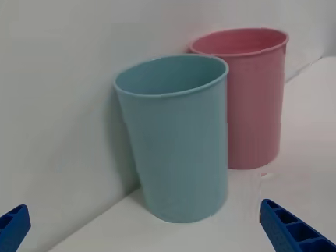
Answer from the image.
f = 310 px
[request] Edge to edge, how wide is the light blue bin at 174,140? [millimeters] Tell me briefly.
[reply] Roughly 147 mm.
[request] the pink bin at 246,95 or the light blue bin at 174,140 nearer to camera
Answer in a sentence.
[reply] The light blue bin is closest.
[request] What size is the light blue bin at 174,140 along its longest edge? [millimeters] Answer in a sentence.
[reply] I'd guess 270 mm.
